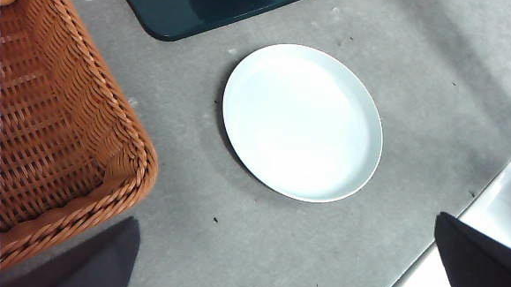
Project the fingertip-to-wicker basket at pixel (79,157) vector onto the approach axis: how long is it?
approximately 20.7 cm
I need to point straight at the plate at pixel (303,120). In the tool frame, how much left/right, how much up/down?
right by 1.5 cm; down by 7.7 cm
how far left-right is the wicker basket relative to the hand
left by 17.9 cm
